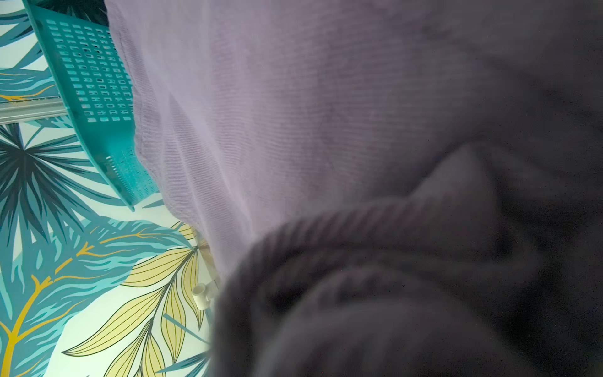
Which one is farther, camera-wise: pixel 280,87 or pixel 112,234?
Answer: Comparing pixel 280,87 with pixel 112,234, the object at greater depth is pixel 112,234.
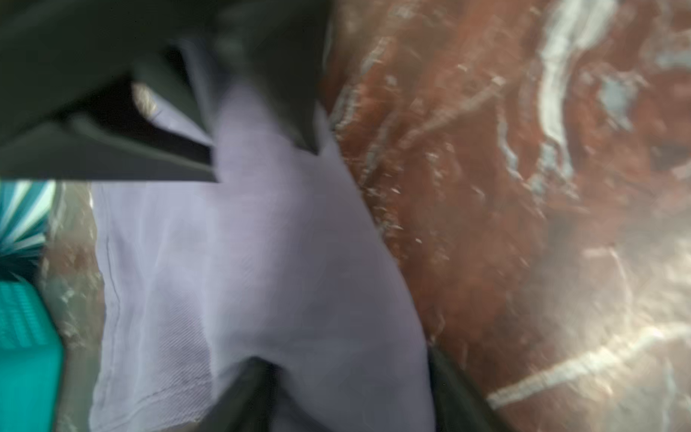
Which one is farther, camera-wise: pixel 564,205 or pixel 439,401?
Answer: Comparing pixel 564,205 with pixel 439,401, the object at greater depth is pixel 564,205.
